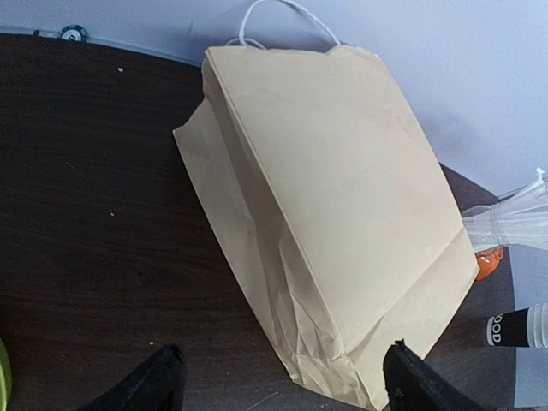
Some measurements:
### Which sits closer to the camera, the surface at 126,128 or the surface at 488,163, in this frame?
the surface at 126,128

### Find the distance between the surface at 488,163 and the surface at 526,249.
about 333 millimetres

### Is the surface at 465,98 nearer to the camera than the surface at 393,205, or the other way round?
the surface at 393,205

### Depth check: which is nearer the camera, the surface at 88,275 or the surface at 526,249?
the surface at 88,275

### the depth at the surface at 397,88?
about 269 millimetres

### Estimate the distance that separates the surface at 465,98 and the surface at 393,205.
about 295 millimetres

### Calculate the distance from the surface at 88,275 to the surface at 397,88.
about 339 millimetres

